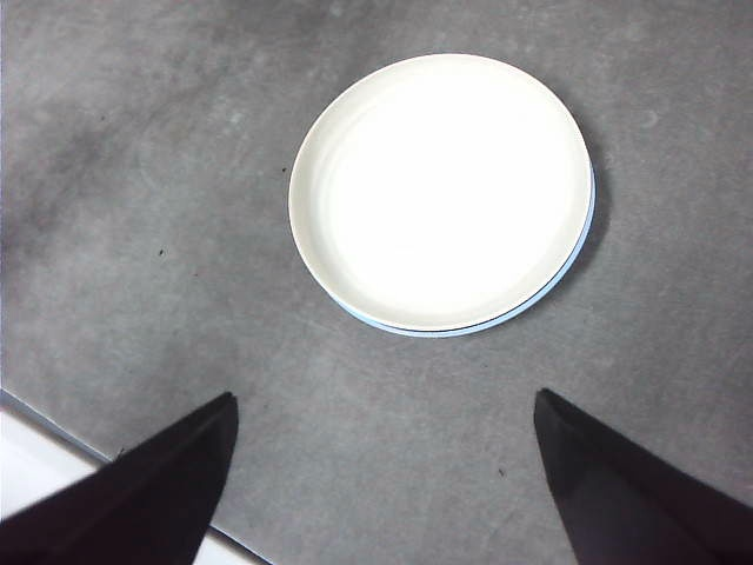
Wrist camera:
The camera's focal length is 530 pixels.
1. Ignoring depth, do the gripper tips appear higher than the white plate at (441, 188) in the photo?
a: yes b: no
b
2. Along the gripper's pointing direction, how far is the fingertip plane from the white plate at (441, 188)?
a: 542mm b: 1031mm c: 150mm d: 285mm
d
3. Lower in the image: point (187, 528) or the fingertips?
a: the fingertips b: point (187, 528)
b
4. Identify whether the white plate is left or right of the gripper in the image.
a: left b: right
b
